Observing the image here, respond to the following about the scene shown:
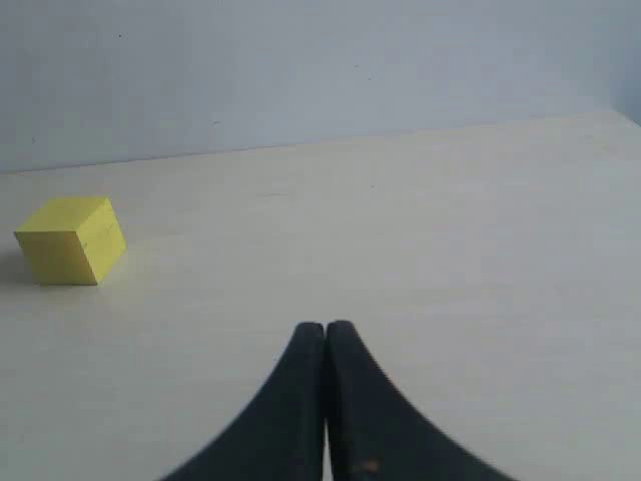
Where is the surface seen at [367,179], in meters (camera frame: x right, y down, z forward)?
(0.057, -0.049, 0.585)

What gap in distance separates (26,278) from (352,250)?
31.2 centimetres

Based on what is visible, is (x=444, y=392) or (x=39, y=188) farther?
(x=39, y=188)

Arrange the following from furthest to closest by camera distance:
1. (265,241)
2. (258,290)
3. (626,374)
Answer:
1. (265,241)
2. (258,290)
3. (626,374)

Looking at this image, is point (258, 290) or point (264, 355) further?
point (258, 290)

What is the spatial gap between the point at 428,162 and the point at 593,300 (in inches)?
10.72

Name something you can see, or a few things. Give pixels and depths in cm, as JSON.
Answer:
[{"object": "yellow cube", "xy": [73, 242], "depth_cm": 42.9}]

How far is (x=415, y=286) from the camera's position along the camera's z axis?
1.362 ft

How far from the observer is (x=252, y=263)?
462mm

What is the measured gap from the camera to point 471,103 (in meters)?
0.67

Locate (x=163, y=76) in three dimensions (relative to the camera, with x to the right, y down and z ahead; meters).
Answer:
(-0.198, -0.185, 0.635)

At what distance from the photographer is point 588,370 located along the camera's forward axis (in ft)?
1.08

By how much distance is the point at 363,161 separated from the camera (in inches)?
24.72

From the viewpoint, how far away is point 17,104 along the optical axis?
648 mm

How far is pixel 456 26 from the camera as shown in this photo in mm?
618

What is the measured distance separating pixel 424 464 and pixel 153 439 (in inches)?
11.78

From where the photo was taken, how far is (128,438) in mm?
319

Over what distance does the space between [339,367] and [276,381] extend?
1.2cm
